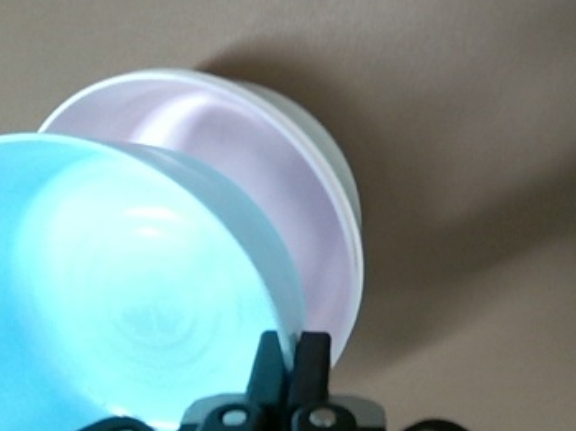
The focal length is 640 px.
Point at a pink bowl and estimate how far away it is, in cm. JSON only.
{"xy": [238, 144], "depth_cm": 22.9}
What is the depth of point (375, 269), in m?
0.238
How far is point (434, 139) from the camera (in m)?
0.222
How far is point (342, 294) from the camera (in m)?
0.230
